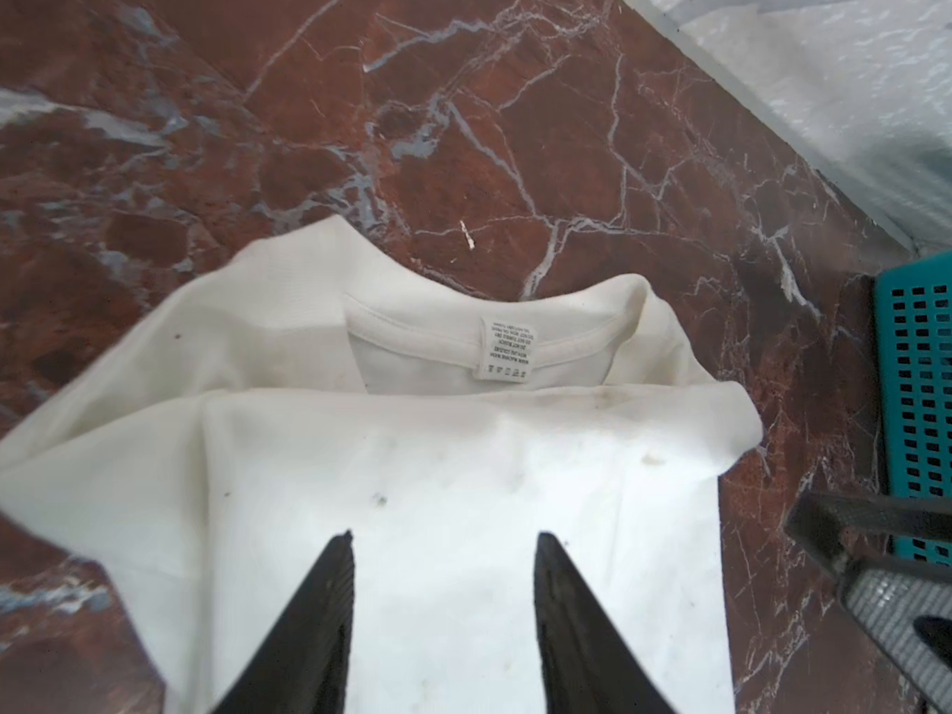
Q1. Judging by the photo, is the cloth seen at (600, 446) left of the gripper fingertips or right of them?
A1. right

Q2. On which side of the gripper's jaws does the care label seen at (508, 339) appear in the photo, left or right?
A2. right

